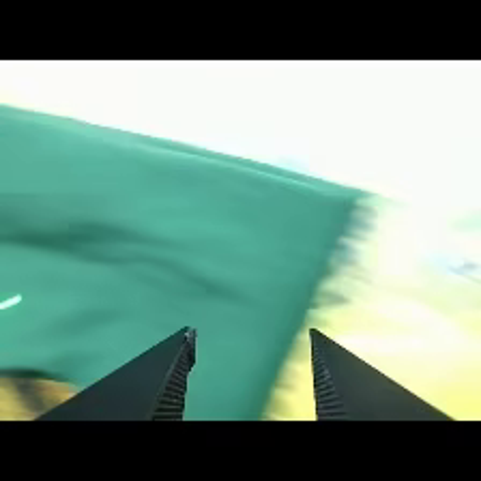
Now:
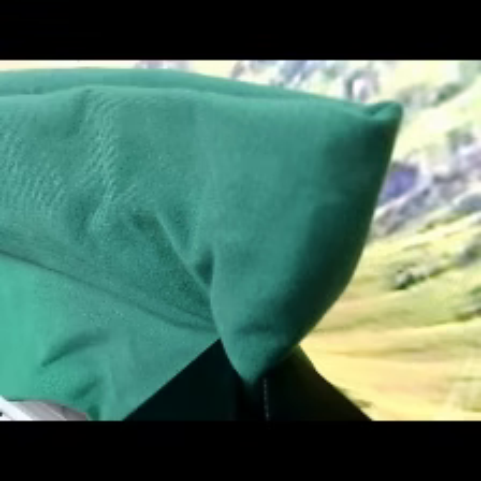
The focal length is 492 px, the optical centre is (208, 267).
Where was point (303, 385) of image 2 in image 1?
on the gripper
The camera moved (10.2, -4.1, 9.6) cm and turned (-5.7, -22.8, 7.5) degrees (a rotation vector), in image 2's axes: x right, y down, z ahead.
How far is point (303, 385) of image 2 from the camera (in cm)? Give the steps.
In image 1: it moves with the camera, so can't triangulate
Estimated depth ≈ 11.8 cm
